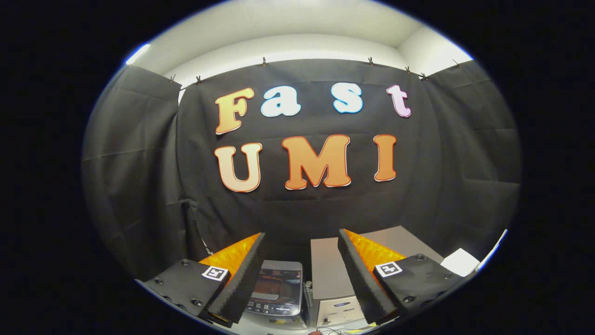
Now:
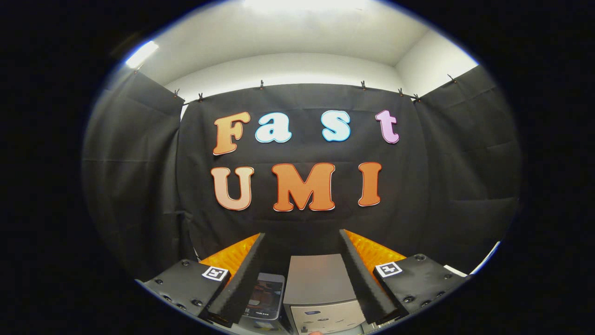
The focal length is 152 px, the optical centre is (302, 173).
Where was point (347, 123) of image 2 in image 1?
[359, 96]
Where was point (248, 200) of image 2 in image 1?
[257, 180]
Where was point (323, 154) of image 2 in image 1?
[336, 126]
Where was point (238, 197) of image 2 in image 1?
[246, 177]
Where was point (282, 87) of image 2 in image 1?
[285, 60]
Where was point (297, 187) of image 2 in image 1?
[310, 161]
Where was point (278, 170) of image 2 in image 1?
[289, 143]
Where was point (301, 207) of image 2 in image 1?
[315, 184]
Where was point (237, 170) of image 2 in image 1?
[243, 148]
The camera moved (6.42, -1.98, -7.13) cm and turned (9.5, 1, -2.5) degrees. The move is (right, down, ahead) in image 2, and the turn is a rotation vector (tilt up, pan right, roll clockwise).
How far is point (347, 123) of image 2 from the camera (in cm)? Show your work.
Same point in image 1: (359, 96)
Lens distortion: too large to triangulate
Depth by eye ≈ 100.8 cm
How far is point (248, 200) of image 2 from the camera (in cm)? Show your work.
Same point in image 1: (257, 180)
Lens distortion: too large to triangulate
Depth by eye ≈ 94.2 cm
